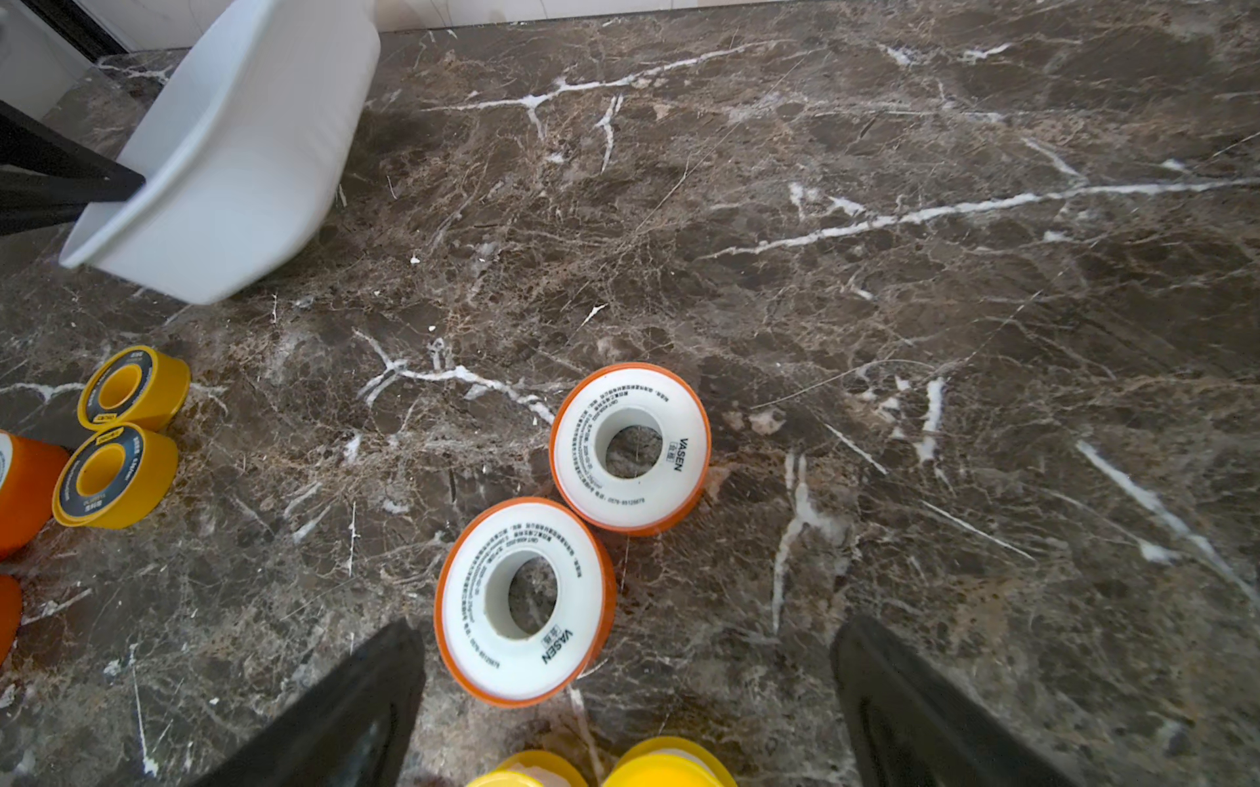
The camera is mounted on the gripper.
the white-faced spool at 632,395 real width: 7.1 cm.
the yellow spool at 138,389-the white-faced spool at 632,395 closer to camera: The white-faced spool.
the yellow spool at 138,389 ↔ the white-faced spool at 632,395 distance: 31.1 cm.
